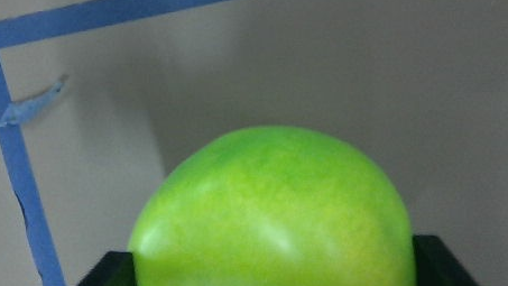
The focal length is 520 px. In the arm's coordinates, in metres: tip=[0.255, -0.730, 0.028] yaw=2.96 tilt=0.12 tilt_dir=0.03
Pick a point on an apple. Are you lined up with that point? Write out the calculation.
Apple: pixel (275, 232)
Spot straight below the gripper: (265, 253)
Offset right in the picture ≈ 0.004 m
Offset up in the picture ≈ 0.018 m
Picture right, in the arm's axes = (cos(yaw), sin(yaw)) = (cos(2.96), sin(2.96)) = (-0.984, 0.181)
Picture up, in the arm's axes = (-sin(yaw), cos(yaw)) = (-0.181, -0.984)
Move = offset right × picture right + offset up × picture up = 0.004 × (-0.984, 0.181) + 0.018 × (-0.181, -0.984) = (-0.007, -0.017) m
Target = tip + move = (0.255, -0.730) + (-0.007, -0.017) = (0.248, -0.747) m
Length of the move = √((-0.007)² + (-0.017)²) = 0.018 m
Lined up (within 0.02 m)? 0.018 < 0.02, so yes
